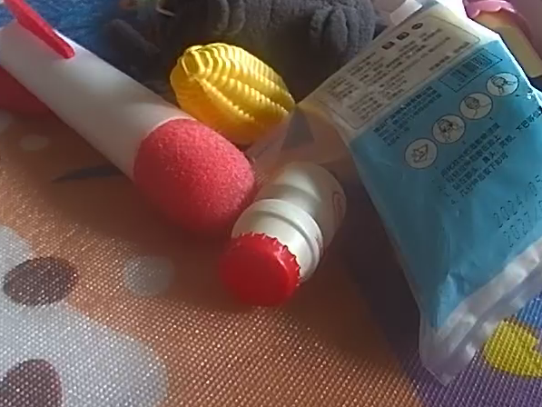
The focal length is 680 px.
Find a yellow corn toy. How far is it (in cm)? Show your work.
Position in the image: (223, 86)
Opposite edges: (180, 57), (279, 123)
Apparent size = sqrt((279 - 180)^2 + (123 - 57)^2) = 119 px
Real size: about 4.0 cm
Depth = focal length * real size / apparent size = 680 * 4.0 / 119 = 22.9 cm
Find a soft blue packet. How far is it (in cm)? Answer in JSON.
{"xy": [486, 181], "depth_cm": 17.2}
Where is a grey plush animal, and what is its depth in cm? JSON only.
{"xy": [274, 0], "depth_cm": 24.8}
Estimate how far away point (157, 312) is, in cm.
19.6
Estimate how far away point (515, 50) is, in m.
0.26
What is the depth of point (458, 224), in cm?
17.3
